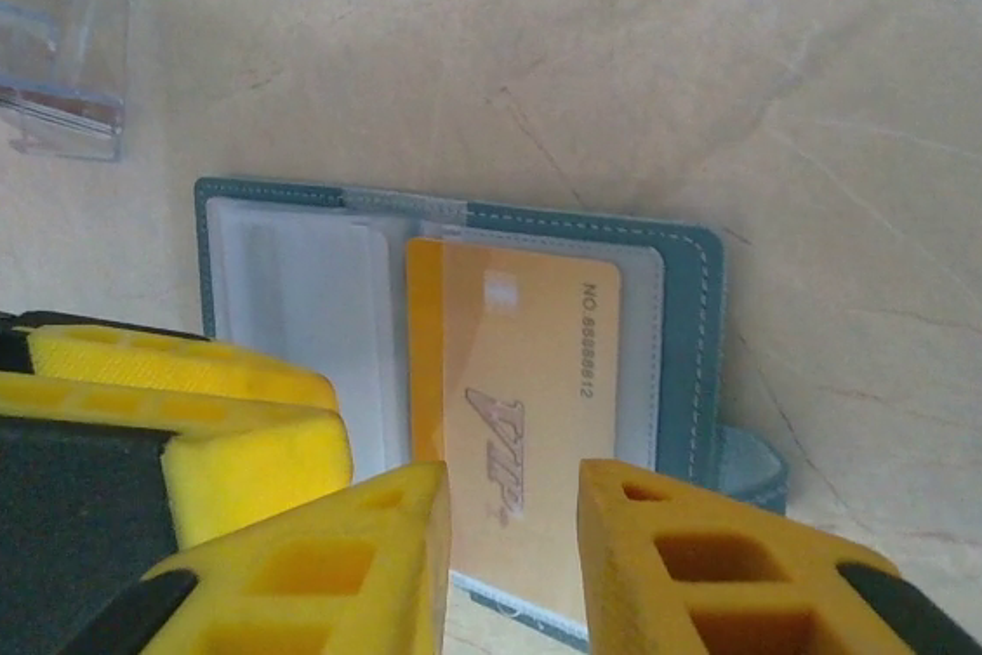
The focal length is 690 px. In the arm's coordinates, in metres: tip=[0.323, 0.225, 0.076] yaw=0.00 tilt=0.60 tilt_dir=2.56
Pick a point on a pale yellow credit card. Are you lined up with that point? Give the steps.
Pale yellow credit card: pixel (515, 329)
Spot straight below the gripper: (645, 376)
Error right in the picture: about -0.029 m
Error up in the picture: about 0.007 m
Picture right, in the arm's axes = (cos(yaw), sin(yaw)) = (cos(0.00), sin(0.00)) = (1.000, 0.000)
Picture up, in the arm's axes = (-sin(yaw), cos(yaw)) = (0.000, 1.000)
Move = error right * picture right + error up * picture up = -0.029 * (1.000, 0.000) + 0.007 * (0.000, 1.000) = (-0.029, 0.007) m
Target = tip + move = (0.323, 0.225) + (-0.029, 0.007) = (0.294, 0.232) m
Distance to move = sqrt((-0.029)^2 + 0.007^2) = 0.030 m
Lined up (within 0.02 m)? 0.030 >= 0.02, so no
